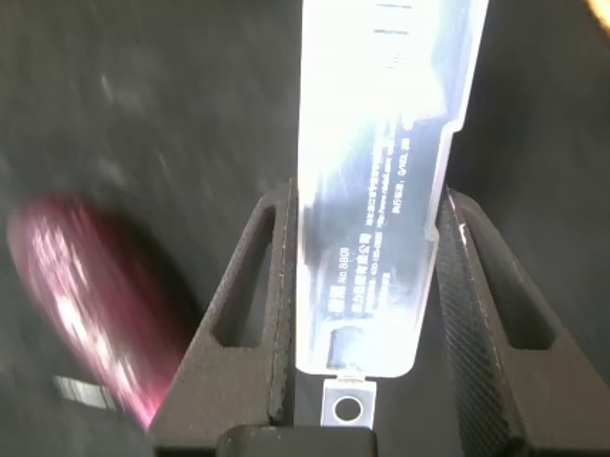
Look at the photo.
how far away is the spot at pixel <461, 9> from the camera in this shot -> about 10 centimetres
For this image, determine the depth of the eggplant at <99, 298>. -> about 18 centimetres
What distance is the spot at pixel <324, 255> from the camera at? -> about 12 centimetres
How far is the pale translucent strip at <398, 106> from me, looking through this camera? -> about 10 centimetres
